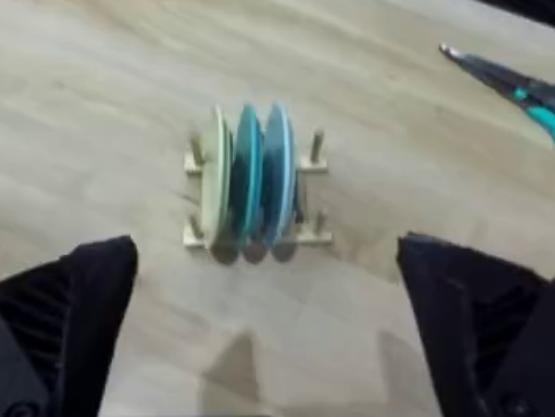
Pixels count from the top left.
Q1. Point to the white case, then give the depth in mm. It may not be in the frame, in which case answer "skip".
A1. skip

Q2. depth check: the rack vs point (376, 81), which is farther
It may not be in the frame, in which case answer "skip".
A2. point (376, 81)

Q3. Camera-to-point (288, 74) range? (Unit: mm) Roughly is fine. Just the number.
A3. 560

